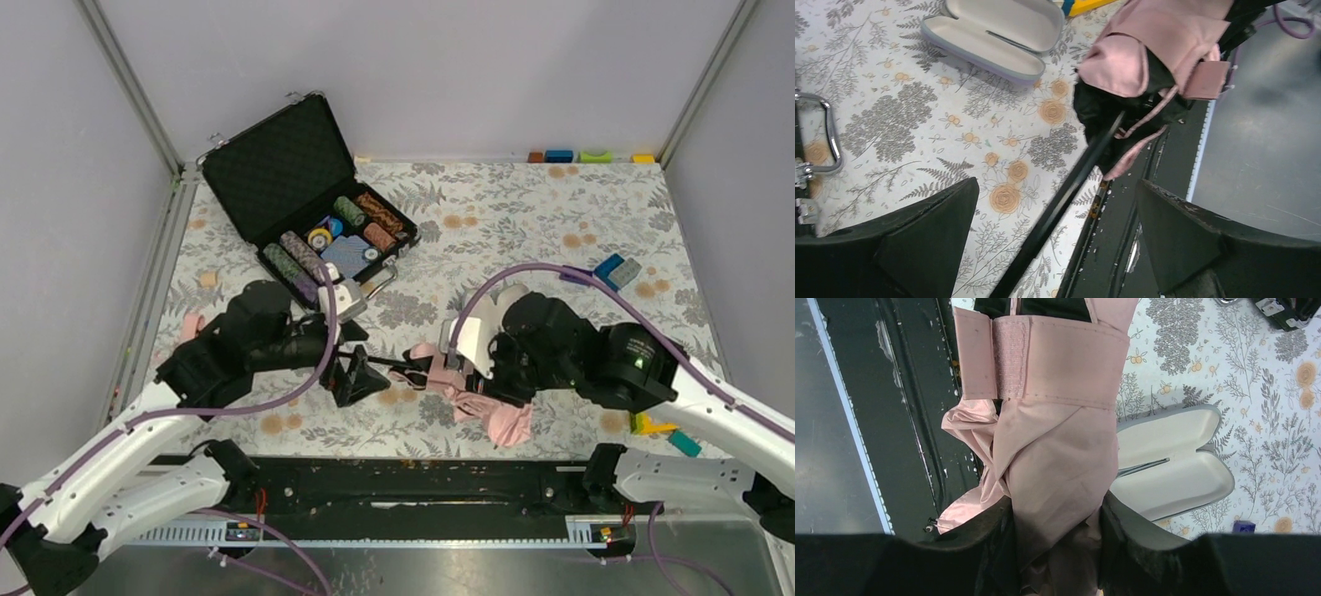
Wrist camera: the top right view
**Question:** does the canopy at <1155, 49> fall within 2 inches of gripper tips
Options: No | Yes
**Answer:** No

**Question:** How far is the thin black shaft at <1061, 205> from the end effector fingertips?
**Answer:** 0.8 inches

